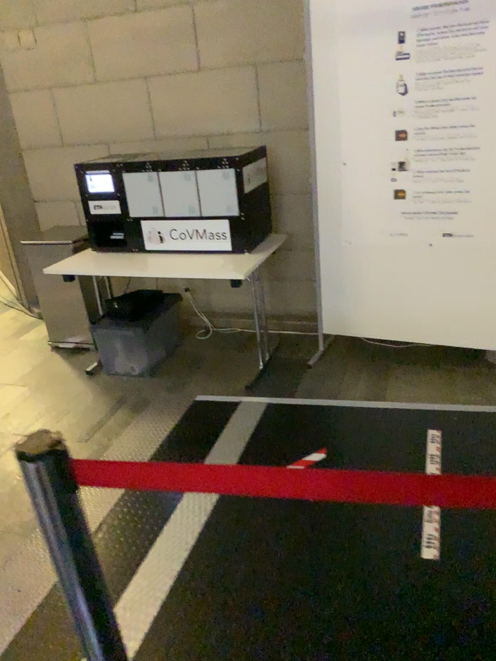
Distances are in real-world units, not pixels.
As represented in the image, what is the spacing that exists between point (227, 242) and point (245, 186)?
35 centimetres

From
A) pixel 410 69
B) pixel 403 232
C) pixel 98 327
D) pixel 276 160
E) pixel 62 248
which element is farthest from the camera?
pixel 62 248

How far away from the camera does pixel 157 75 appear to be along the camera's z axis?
11.9 ft

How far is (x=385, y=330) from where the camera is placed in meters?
3.14

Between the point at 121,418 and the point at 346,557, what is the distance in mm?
1477

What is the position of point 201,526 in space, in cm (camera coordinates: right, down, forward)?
(-17, 75, 201)

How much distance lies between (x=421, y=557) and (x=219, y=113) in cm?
291

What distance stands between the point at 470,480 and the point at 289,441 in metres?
1.76

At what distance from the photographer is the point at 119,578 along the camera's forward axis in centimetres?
187

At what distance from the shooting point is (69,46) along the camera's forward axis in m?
3.74

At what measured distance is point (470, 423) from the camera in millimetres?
2348

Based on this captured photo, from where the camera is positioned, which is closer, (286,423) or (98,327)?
(286,423)

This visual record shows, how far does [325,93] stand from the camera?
2.75m

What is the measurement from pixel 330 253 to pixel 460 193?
0.75 meters

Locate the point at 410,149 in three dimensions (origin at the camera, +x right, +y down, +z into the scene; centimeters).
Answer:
(81, -85, 269)

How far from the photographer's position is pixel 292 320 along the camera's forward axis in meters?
3.80

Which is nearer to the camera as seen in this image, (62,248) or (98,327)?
(98,327)

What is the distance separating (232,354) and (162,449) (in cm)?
105

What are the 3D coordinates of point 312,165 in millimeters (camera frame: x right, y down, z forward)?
(378, -909, 3143)

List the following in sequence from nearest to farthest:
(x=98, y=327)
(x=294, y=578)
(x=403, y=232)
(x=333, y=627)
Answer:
(x=333, y=627), (x=294, y=578), (x=403, y=232), (x=98, y=327)

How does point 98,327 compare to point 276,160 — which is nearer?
point 98,327

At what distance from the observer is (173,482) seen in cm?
80

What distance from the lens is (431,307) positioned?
2.97 metres
